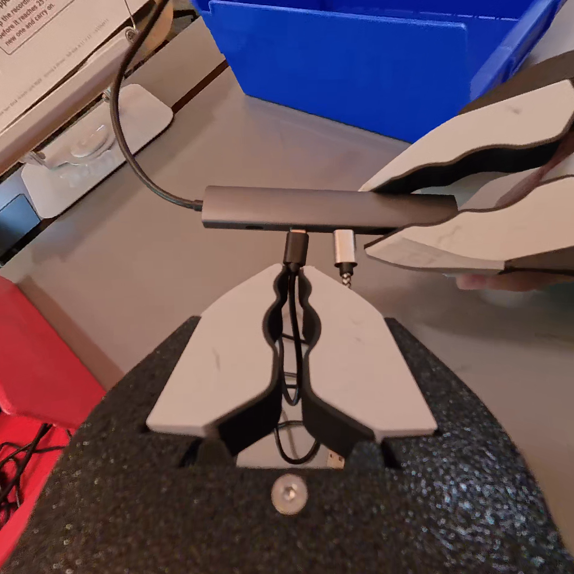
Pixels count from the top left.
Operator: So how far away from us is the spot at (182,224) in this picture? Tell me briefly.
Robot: The distance between the lens and the spot at (182,224) is 32.2 cm.
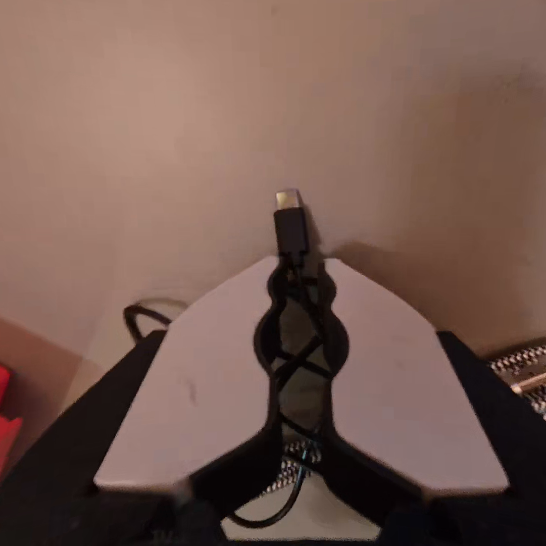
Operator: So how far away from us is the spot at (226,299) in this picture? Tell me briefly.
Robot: The distance between the lens and the spot at (226,299) is 10.6 cm.
